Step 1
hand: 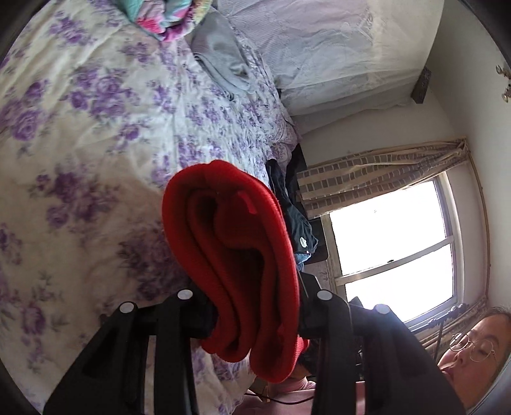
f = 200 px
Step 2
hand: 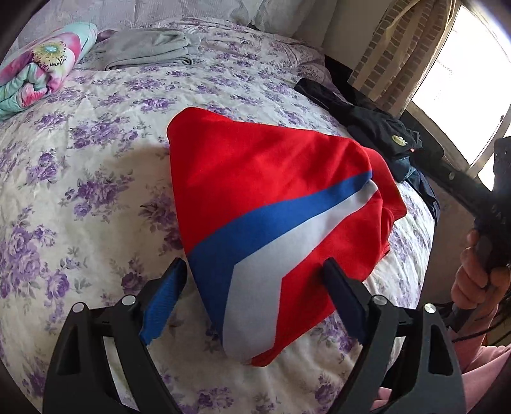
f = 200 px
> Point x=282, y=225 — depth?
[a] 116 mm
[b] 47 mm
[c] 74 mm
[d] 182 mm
a
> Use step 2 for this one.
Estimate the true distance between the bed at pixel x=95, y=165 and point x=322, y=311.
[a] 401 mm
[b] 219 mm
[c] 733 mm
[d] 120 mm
b
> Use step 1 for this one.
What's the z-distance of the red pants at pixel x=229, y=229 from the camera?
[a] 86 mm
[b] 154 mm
a
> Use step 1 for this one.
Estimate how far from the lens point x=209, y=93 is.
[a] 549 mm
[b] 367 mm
b
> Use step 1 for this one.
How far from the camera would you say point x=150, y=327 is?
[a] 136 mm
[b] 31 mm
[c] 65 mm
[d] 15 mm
c
